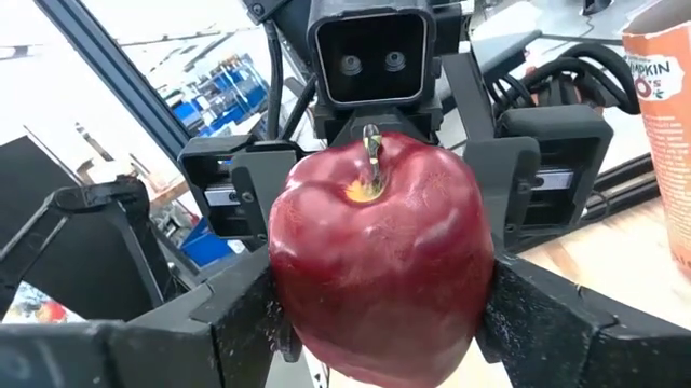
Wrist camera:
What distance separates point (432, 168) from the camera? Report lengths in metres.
~0.086 m
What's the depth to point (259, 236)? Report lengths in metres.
~0.173 m
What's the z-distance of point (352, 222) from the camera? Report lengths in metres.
~0.081 m
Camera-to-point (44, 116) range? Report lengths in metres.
~3.182 m
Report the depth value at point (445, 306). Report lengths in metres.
~0.084 m
